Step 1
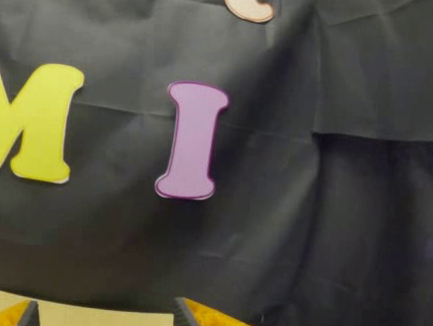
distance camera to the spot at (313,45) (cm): 106
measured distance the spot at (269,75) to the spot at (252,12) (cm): 24
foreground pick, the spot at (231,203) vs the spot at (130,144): spot at (130,144)
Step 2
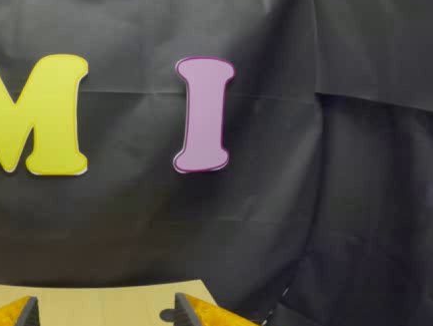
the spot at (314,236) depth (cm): 113
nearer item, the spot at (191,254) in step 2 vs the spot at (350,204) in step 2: spot at (191,254) in step 2
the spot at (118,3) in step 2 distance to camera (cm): 74
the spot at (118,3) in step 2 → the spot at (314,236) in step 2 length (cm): 103
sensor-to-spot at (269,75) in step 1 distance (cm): 94
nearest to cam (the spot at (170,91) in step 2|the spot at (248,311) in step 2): spot at (170,91) in step 2
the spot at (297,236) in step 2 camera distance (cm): 110
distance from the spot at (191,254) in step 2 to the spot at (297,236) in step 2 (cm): 40
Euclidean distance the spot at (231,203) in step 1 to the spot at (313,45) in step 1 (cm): 68
